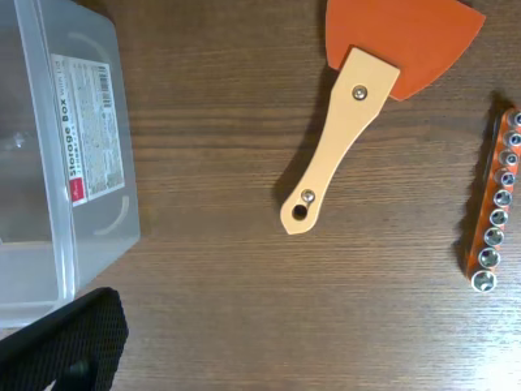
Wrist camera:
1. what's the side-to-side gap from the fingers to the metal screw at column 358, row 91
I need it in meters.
0.023 m right
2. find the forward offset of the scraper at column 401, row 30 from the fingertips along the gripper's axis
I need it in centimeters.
roughly 20.5 cm
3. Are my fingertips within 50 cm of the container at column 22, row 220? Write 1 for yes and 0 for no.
1
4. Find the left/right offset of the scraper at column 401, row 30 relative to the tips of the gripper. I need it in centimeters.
4.9 cm right
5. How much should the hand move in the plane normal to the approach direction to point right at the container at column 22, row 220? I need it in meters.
0.229 m left; 0.106 m down
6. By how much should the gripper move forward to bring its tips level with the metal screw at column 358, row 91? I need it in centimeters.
roughly 19.5 cm
